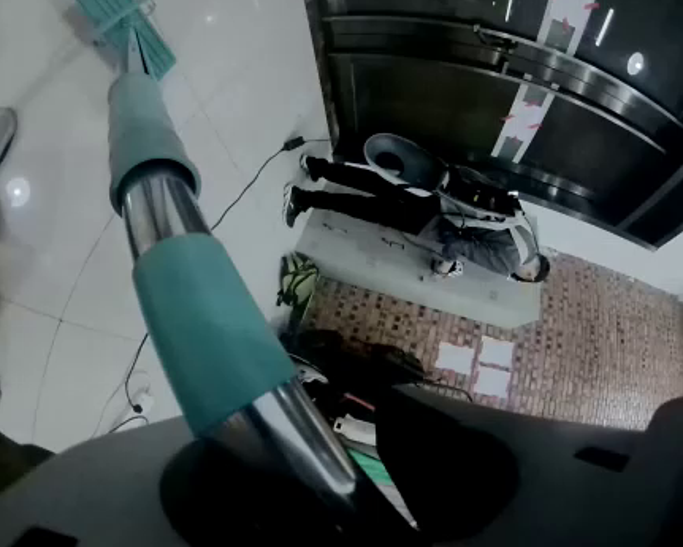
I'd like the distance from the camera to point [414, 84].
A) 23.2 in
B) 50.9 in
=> B
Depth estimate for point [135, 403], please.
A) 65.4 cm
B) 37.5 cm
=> A
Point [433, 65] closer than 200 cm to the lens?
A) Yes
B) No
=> A
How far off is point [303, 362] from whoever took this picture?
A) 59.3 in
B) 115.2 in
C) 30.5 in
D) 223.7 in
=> A
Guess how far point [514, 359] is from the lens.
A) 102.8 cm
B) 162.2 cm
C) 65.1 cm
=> B
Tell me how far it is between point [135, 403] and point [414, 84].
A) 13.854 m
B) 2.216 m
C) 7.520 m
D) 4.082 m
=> B
